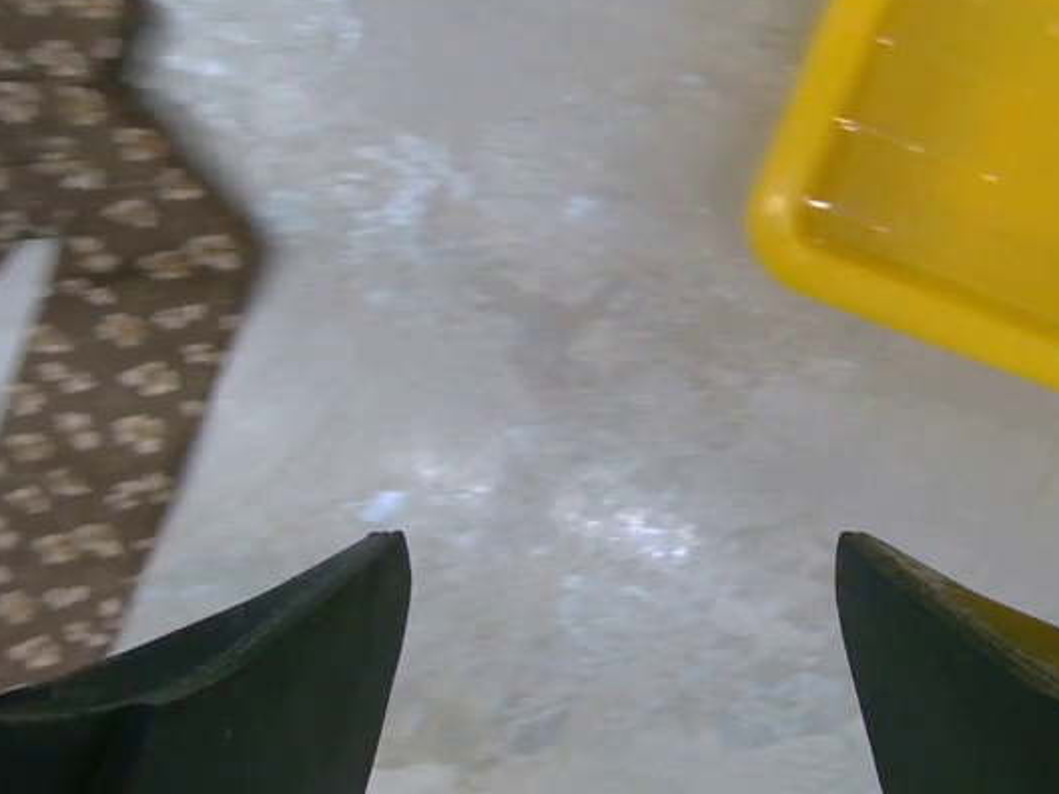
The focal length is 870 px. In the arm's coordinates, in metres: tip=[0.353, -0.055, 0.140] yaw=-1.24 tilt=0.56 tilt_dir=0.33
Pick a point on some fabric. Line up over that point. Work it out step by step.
Fabric: at (3, 147)
Going straight down, the gripper lands at: (622, 364)
Offset right in the picture ≈ -0.188 m
Offset up in the picture ≈ 0.069 m
Picture right, in the arm's axes = (cos(yaw), sin(yaw)) = (cos(-1.24), sin(-1.24)) = (0.325, -0.946)
Picture up, in the arm's axes = (-sin(yaw), cos(yaw)) = (0.946, 0.325)
Move = offset right · picture right + offset up · picture up = -0.188 · (0.325, -0.946) + 0.069 · (0.946, 0.325) = (0.004, 0.200) m
New position = tip + move = (0.353, -0.055) + (0.004, 0.200) = (0.357, 0.145) m
Distance to move = √(0.004² + 0.200²) = 0.200 m
Already lined up (within 0.02 m)? 0.200 ≥ 0.02, so no
